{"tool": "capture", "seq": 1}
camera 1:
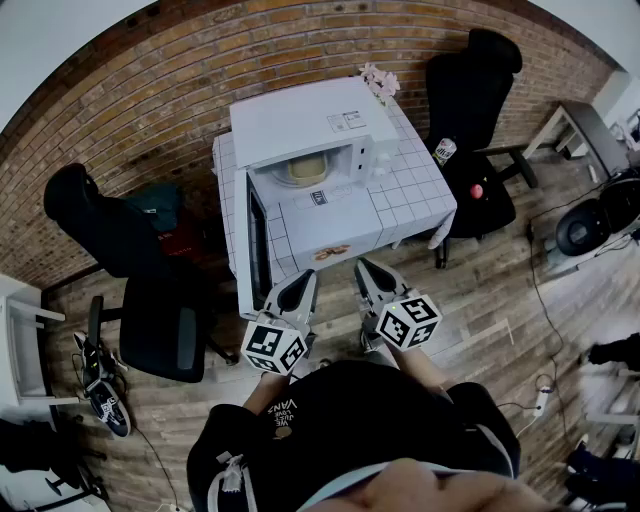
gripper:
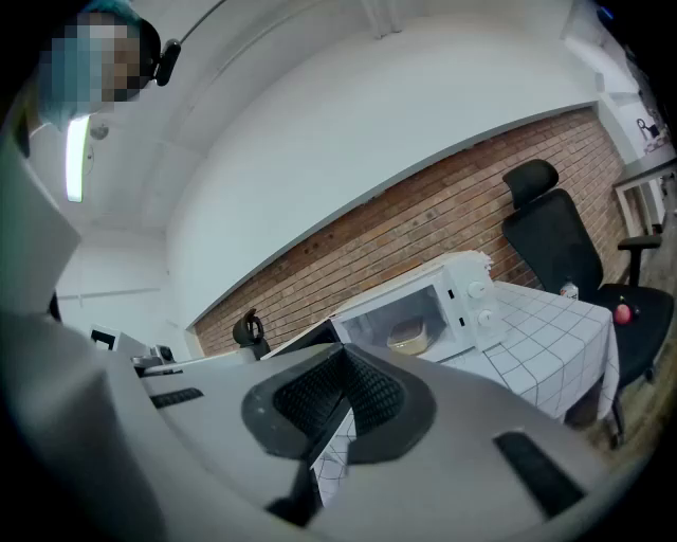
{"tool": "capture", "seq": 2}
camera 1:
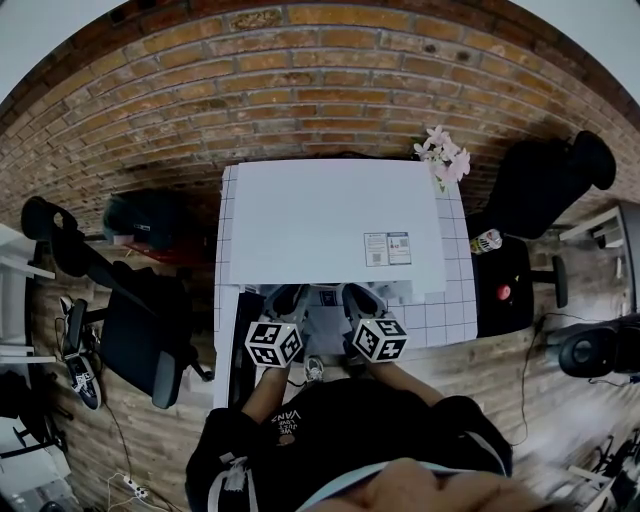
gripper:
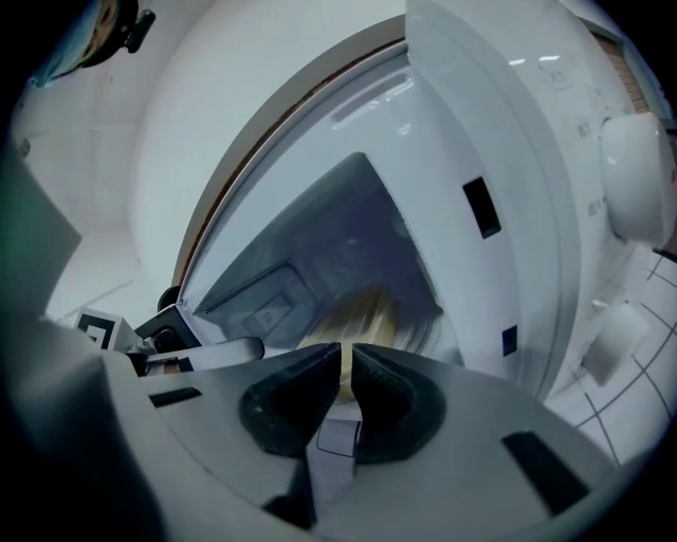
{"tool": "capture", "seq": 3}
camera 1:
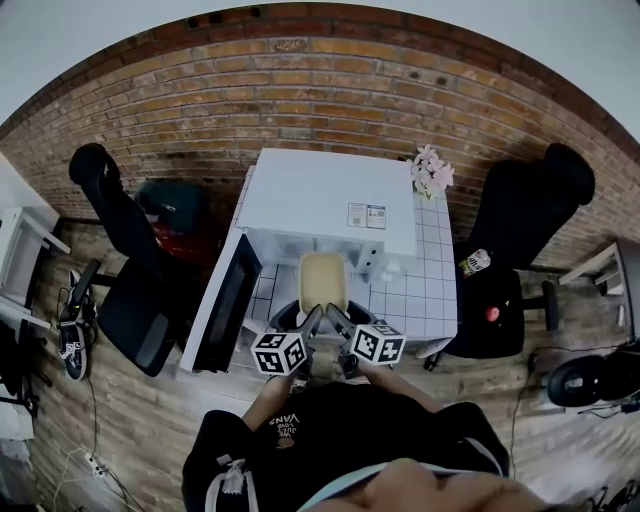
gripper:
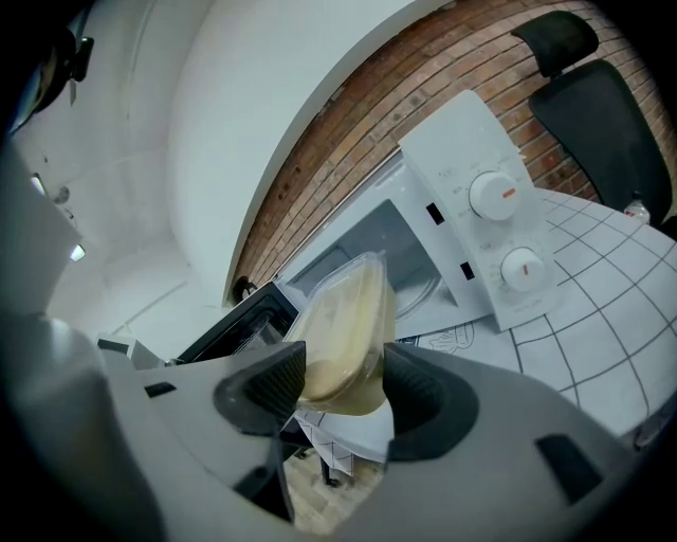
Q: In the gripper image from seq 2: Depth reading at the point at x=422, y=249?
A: Approximately 6.3 cm.
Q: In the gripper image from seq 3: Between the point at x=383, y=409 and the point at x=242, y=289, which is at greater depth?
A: The point at x=242, y=289 is further away.
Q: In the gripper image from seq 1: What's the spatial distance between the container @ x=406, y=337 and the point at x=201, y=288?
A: Looks like 189.6 cm.
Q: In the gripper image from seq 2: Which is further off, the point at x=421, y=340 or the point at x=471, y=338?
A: The point at x=421, y=340 is farther.
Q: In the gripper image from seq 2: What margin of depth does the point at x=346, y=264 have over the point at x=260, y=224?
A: That's about 28.7 cm.
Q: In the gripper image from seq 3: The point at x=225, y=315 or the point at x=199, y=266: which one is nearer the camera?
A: The point at x=225, y=315 sits closer.
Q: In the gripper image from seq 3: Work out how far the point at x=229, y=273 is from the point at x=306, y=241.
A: Estimated: 154.6 cm.
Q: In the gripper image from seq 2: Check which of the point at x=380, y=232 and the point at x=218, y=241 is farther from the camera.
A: The point at x=380, y=232, by depth.
